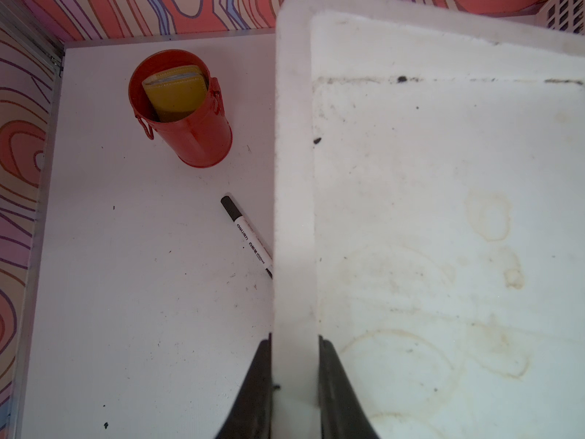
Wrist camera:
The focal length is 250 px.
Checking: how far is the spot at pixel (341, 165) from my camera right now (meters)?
0.124 m.
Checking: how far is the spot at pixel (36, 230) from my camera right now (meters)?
0.392 m.
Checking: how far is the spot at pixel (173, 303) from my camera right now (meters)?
0.334 m.
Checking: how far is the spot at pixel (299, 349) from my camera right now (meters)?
0.080 m.
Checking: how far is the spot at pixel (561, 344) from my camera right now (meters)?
0.117 m.
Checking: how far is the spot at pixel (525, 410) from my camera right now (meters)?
0.111 m.
